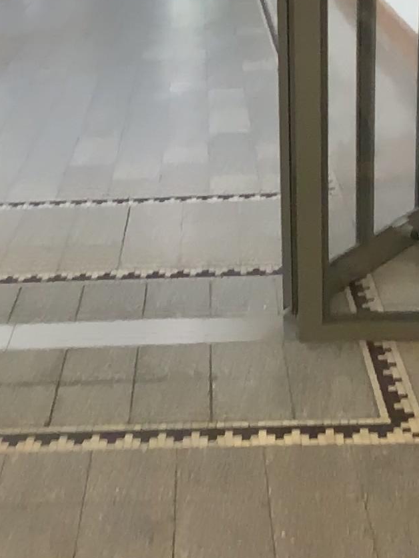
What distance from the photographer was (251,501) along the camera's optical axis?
7.74 feet

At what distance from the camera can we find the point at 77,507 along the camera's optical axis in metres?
2.36

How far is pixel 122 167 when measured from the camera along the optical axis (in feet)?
14.4

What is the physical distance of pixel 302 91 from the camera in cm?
272

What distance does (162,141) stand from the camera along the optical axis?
15.2 ft

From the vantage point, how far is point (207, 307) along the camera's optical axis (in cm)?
321

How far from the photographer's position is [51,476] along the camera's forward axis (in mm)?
2454

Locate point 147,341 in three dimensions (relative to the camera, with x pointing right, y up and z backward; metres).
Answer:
(-0.17, -0.17, -3.02)

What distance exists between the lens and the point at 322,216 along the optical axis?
2.92 m

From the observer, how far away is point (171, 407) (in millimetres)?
2704
